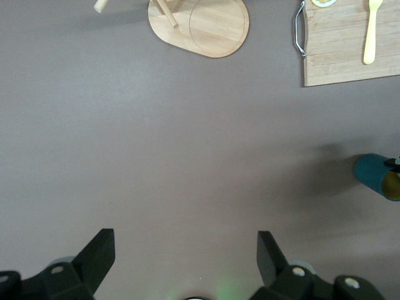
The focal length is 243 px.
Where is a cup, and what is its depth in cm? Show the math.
Pixel: (376, 176)
Opposite edges: (372, 189), (387, 165)
Apparent size = sqrt((387 - 372)^2 + (189 - 165)^2) = 28 px
Real size: about 5.9 cm
Depth = focal length * real size / apparent size = 243 * 5.9 / 28 = 51.2 cm
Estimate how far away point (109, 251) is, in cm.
14.6
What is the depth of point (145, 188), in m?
0.618
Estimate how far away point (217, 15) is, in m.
0.512
